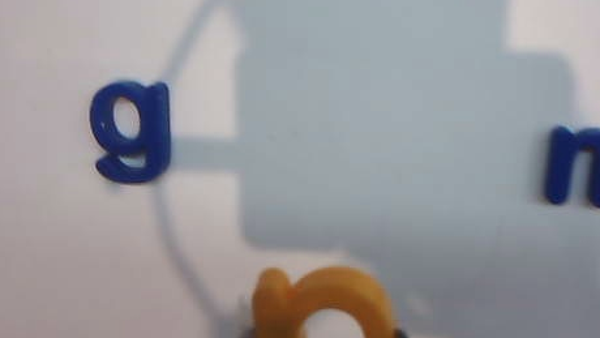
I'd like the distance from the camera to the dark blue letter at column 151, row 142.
18.3 cm
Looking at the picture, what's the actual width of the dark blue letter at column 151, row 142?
2.3 cm
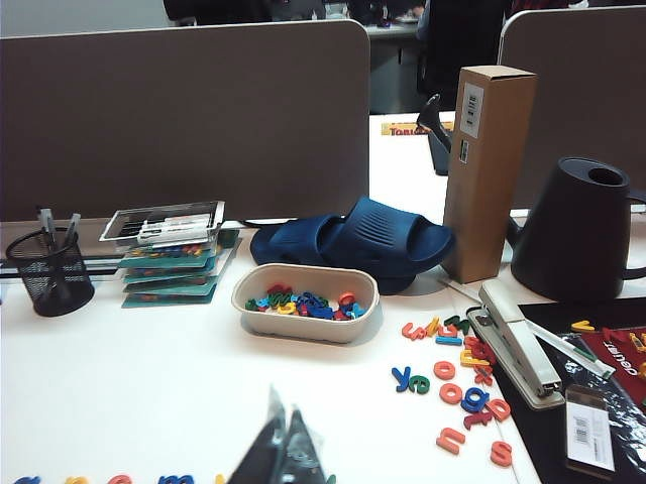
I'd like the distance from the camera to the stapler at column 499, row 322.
54.0 cm
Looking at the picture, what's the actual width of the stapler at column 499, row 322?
5.2 cm
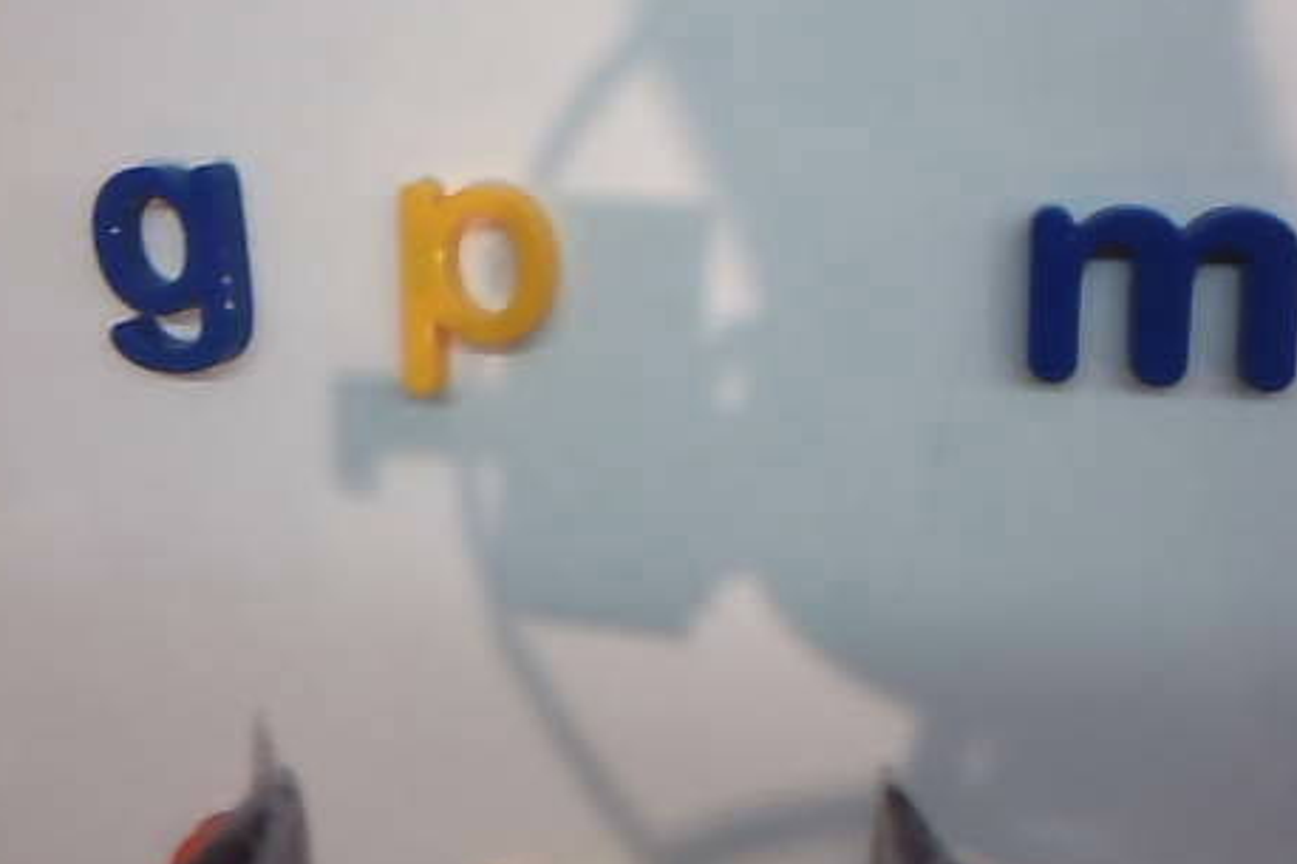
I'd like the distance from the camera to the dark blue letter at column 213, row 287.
19.7 cm
